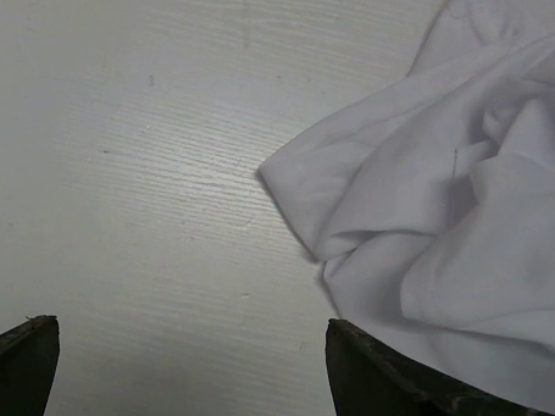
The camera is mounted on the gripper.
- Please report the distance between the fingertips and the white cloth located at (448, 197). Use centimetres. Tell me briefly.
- Measured at the fingertips, my distance to the white cloth located at (448, 197) is 18.4 cm.
